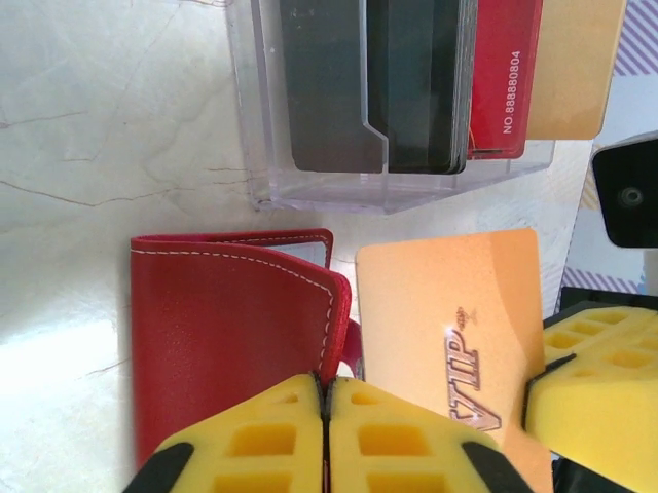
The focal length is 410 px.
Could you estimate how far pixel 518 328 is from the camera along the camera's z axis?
0.106 m

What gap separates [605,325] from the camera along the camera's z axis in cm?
13.2

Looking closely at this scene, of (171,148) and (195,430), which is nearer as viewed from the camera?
(195,430)

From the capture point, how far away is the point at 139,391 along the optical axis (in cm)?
12.5

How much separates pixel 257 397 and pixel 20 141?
81mm

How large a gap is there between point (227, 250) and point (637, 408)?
0.108 meters

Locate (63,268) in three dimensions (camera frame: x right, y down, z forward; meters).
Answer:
(-0.069, 0.005, 0.106)

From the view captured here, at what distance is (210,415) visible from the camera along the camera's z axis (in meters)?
0.119

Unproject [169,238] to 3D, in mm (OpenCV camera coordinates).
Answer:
(-47, -3, 123)

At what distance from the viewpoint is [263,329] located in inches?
4.22

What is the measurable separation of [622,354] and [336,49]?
12.3 centimetres

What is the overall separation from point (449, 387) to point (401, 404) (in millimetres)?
30

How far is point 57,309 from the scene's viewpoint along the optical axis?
10.7 cm

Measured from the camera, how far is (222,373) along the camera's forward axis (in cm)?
11.6

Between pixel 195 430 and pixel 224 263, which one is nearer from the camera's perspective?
pixel 195 430

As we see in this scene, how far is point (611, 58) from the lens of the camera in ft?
0.485

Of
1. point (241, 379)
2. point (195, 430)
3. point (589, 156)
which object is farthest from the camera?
point (589, 156)

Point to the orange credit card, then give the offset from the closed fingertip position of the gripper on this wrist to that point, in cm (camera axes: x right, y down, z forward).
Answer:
(452, 318), offset (3.1, -1.8, 0.5)

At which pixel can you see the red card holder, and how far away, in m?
[226, 329], 0.113 m
